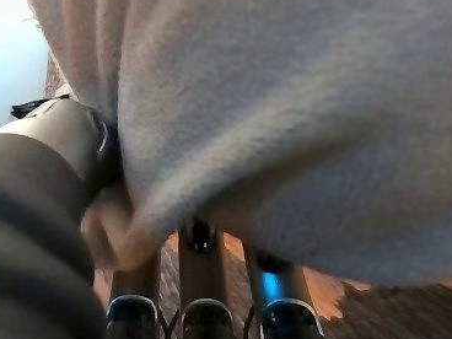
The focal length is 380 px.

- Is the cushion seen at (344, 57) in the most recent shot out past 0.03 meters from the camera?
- Yes
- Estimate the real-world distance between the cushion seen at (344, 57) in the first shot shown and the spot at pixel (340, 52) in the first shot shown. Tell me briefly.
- Roughly 0.001 meters in a straight line.
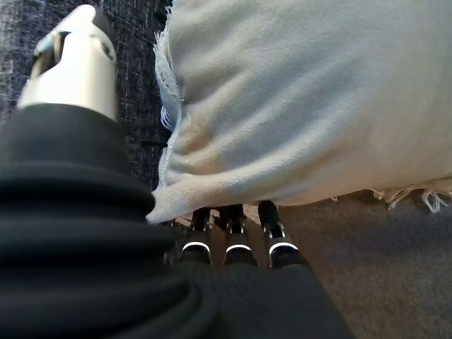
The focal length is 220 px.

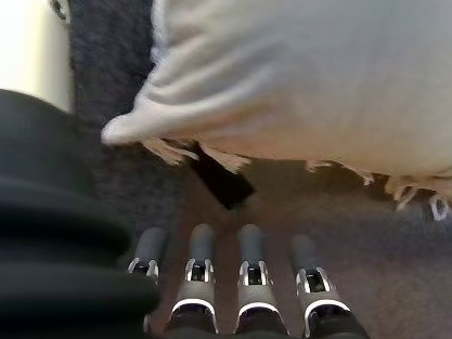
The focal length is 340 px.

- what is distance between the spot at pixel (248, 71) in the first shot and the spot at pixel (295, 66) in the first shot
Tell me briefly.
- Close to 0.008 meters.
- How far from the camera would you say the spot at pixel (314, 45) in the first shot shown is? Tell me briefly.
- Around 0.068 meters.
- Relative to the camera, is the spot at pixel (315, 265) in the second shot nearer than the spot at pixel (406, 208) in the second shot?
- No
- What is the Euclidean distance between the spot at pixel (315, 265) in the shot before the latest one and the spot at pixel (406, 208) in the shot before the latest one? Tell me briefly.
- Looks like 0.145 meters.
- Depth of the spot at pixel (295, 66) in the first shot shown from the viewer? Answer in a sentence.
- I'd say 0.070 meters.
